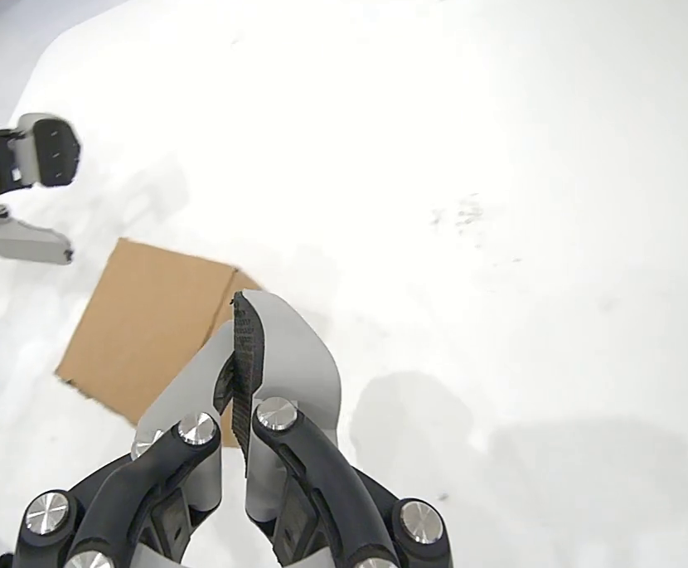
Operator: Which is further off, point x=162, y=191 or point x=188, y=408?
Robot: Point x=162, y=191
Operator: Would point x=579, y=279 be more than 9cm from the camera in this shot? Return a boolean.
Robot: True
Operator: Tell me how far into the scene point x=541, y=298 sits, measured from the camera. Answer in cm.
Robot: ~20.8cm
